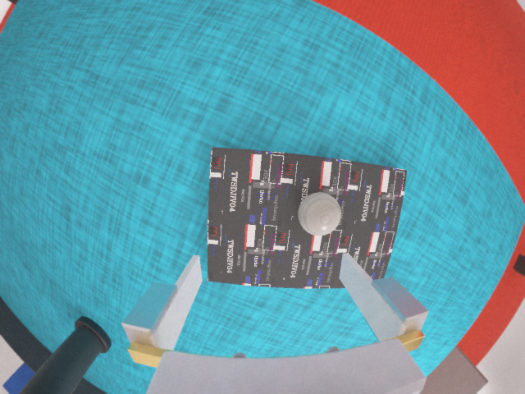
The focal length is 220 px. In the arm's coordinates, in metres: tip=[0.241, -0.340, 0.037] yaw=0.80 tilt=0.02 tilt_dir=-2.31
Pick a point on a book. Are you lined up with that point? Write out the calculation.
Book: at (271, 227)
Spot straight below the gripper: (268, 231)
Error right in the picture ~ 0.004 m
Error up in the picture ~ 0.005 m
Picture right, in the arm's axes = (cos(yaw), sin(yaw)) = (cos(0.80), sin(0.80)) = (0.697, 0.717)
Picture up, in the arm's axes = (-sin(yaw), cos(yaw)) = (-0.717, 0.697)
Move = error right * picture right + error up * picture up = 0.004 * (0.697, 0.717) + 0.005 * (-0.717, 0.697) = (-0.001, 0.006) m
New position = tip + move = (0.241, -0.340) + (-0.001, 0.006) = (0.240, -0.334) m
Distance to move = sqrt((-0.001)**2 + 0.006**2) = 0.006 m
Lined up (within 0.02 m)? 0.006 < 0.02, so yes
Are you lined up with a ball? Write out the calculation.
Ball: at (319, 213)
Spot straight below the gripper: (268, 231)
Error right in the picture ~ 0.044 m
Error up in the picture ~ 0.031 m
Picture right, in the arm's axes = (cos(yaw), sin(yaw)) = (cos(0.80), sin(0.80)) = (0.697, 0.717)
Picture up, in the arm's axes = (-sin(yaw), cos(yaw)) = (-0.717, 0.697)
Move = error right * picture right + error up * picture up = 0.044 * (0.697, 0.717) + 0.031 * (-0.717, 0.697) = (0.008, 0.053) m
New position = tip + move = (0.241, -0.340) + (0.008, 0.053) = (0.249, -0.287) m
Distance to move = sqrt(0.008**2 + 0.053**2) = 0.054 m
Lined up (within 0.02 m)? 0.054 >= 0.02, so no
